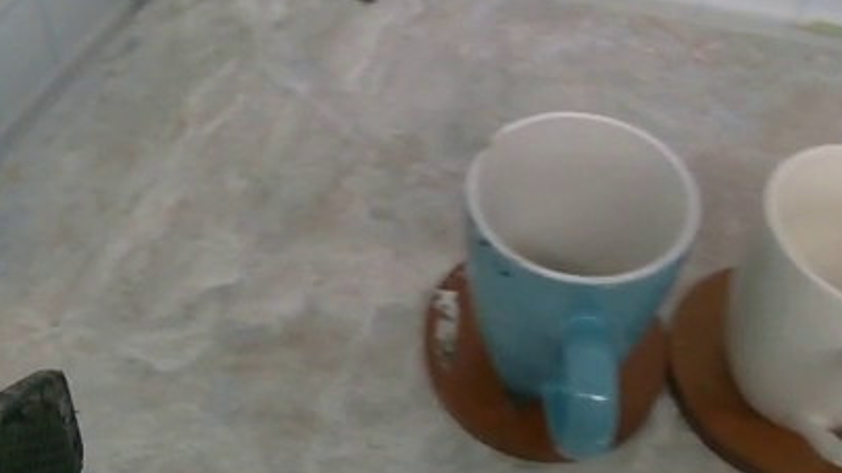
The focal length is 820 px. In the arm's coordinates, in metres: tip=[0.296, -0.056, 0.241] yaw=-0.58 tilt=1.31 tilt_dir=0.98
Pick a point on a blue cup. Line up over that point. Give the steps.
Blue cup: at (580, 201)
Going straight down, the gripper lands: below the picture
Gap right in the picture: about 0.056 m
Gap up in the picture: about 0.181 m
Picture right, in the arm's axes = (cos(yaw), sin(yaw)) = (cos(-0.58), sin(-0.58)) = (0.836, -0.548)
Picture up, in the arm's axes = (-sin(yaw), cos(yaw)) = (0.548, 0.836)
Move = gap right * picture right + gap up * picture up = 0.056 * (0.836, -0.548) + 0.181 * (0.548, 0.836) = (0.146, 0.121) m
Target = tip + move = (0.296, -0.056) + (0.146, 0.121) = (0.442, 0.065) m
Length of the move = sqrt(0.146^2 + 0.121^2) = 0.190 m
Lined up to begin with (within 0.02 m)? 0.190 >= 0.02, so no
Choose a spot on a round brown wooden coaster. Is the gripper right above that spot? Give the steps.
Round brown wooden coaster: at (507, 424)
Going straight down, the gripper lands: below the picture
Gap right in the picture: about 0.031 m
Gap up in the picture: about 0.119 m
Picture right, in the arm's axes = (cos(yaw), sin(yaw)) = (cos(-0.58), sin(-0.58)) = (0.836, -0.548)
Picture up, in the arm's axes = (-sin(yaw), cos(yaw)) = (0.548, 0.836)
Move = gap right * picture right + gap up * picture up = 0.031 * (0.836, -0.548) + 0.119 * (0.548, 0.836) = (0.091, 0.082) m
Target = tip + move = (0.296, -0.056) + (0.091, 0.082) = (0.387, 0.026) m
Length of the move = sqrt(0.091^2 + 0.082^2) = 0.122 m
Lined up (within 0.02 m)? 0.122 >= 0.02, so no
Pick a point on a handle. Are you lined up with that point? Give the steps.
Handle: at (580, 403)
Going straight down, the gripper lands: below the picture
Gap right in the picture: about 0.044 m
Gap up in the picture: about 0.081 m
Picture right, in the arm's axes = (cos(yaw), sin(yaw)) = (cos(-0.58), sin(-0.58)) = (0.836, -0.548)
Picture up, in the arm's axes = (-sin(yaw), cos(yaw)) = (0.548, 0.836)
Move = gap right * picture right + gap up * picture up = 0.044 * (0.836, -0.548) + 0.081 * (0.548, 0.836) = (0.081, 0.044) m
Target = tip + move = (0.296, -0.056) + (0.081, 0.044) = (0.377, -0.012) m
Length of the move = sqrt(0.081^2 + 0.044^2) = 0.092 m
Lined up (within 0.02 m)? 0.092 >= 0.02, so no
